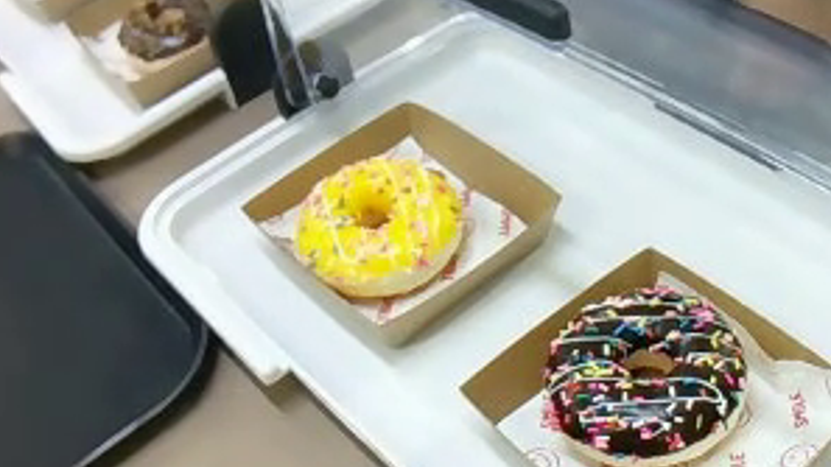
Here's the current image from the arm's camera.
Query: Let's figure out how wide the yellow donut at column 379, row 236 is. Give it in meters. Number only.
Result: 0.094
Query: Confirm or deny: the chocolate donut at column 644, row 370 is wider than 0.07 m. Yes or no?
Result: yes
Query: Measure the straight-line distance from the yellow donut at column 379, row 236 to the chocolate donut at column 644, row 370. Give it in meters. Number only.
Result: 0.173
Query: What depth would a depth sensor at the camera report for the yellow donut at column 379, row 236? Give it in meters. Number only.
Result: 0.548
Query: Depth to the chocolate donut at column 644, row 370, please. Give it in meters. Number only.
Result: 0.458
